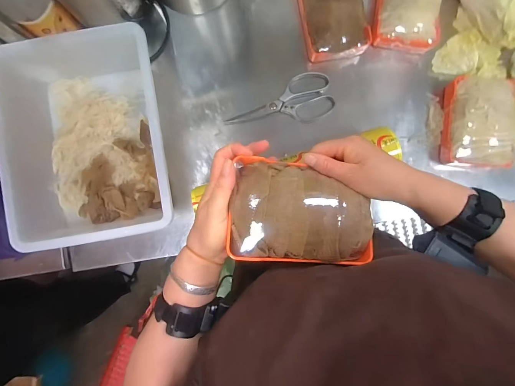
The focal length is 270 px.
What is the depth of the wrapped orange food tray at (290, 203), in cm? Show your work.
Opposite edges: (228, 210), (370, 209)
Actual size across the line of sight: about 15.8 cm
Size in pixels = sqrt((370 - 228)^2 + (210 - 209)^2) = 142 px
Distance from the camera = focal length * actual size / size in pixels = 270 * 15.8 / 142 = 30.0 cm
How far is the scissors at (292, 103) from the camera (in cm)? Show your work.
Opposite edges: (223, 123), (329, 81)
Actual size across the line of sight: about 22.5 cm
Size in pixels = sqrt((329 - 223)^2 + (123 - 81)^2) = 114 px
Distance from the camera = focal length * actual size / size in pixels = 270 * 22.5 / 114 = 53.3 cm
